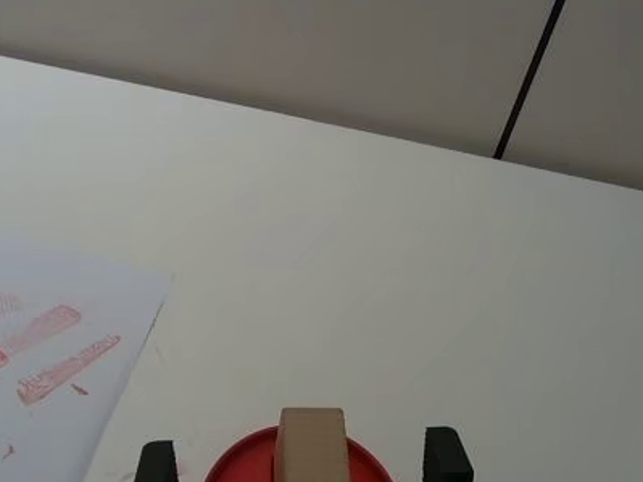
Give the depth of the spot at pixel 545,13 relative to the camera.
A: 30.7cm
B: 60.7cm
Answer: A
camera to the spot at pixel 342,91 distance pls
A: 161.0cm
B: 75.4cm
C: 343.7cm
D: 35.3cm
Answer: D
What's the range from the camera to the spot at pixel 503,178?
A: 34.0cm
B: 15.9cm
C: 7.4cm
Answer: A
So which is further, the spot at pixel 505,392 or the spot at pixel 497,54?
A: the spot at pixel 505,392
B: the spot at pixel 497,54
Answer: B
